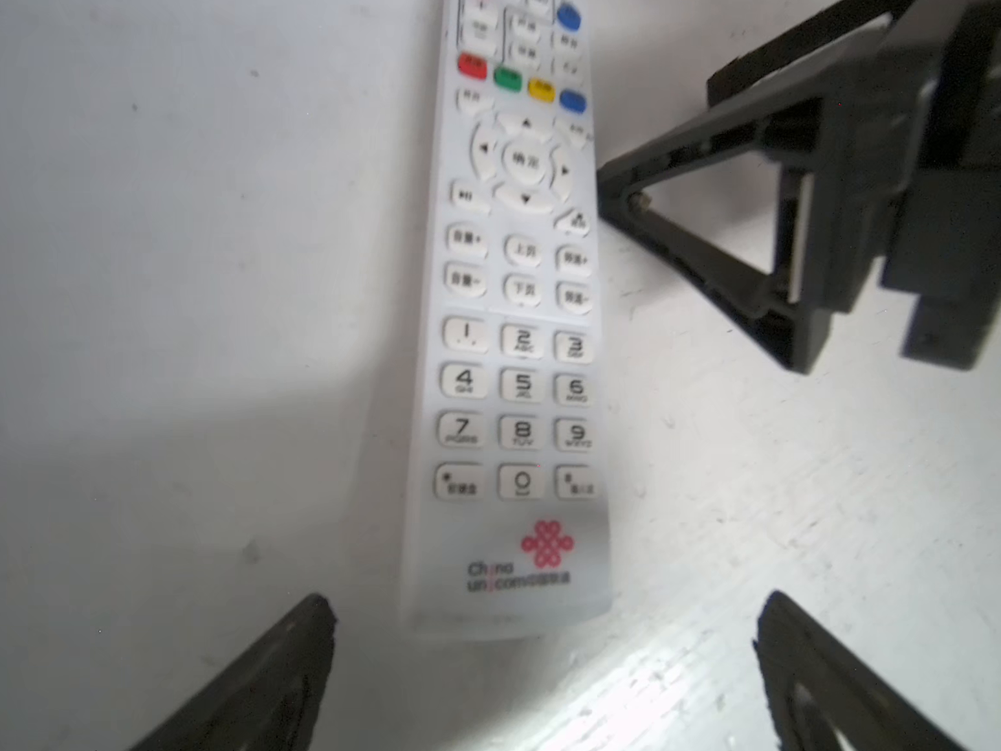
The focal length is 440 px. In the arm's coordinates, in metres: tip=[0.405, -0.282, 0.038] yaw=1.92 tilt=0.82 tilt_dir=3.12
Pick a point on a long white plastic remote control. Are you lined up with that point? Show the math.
Long white plastic remote control: at (508, 519)
Where the gripper would land if lowered straight down: (533, 612)
Offset right in the image ≈ -0.006 m
Offset up in the image ≈ 0.018 m
Image right, in the arm's axes = (cos(yaw), sin(yaw)) = (cos(1.92), sin(1.92)) = (-0.342, 0.940)
Image up, in the arm's axes = (-sin(yaw), cos(yaw)) = (-0.940, -0.342)
Move = offset right × image right + offset up × image up = -0.006 × (-0.342, 0.940) + 0.018 × (-0.940, -0.342) = (-0.015, -0.012) m
Target = tip + move = (0.405, -0.282) + (-0.015, -0.012) = (0.390, -0.294) m
Length of the move = √((-0.015)² + (-0.012)²) = 0.019 m
Lined up (within 0.02 m)? 0.019 < 0.02, so yes
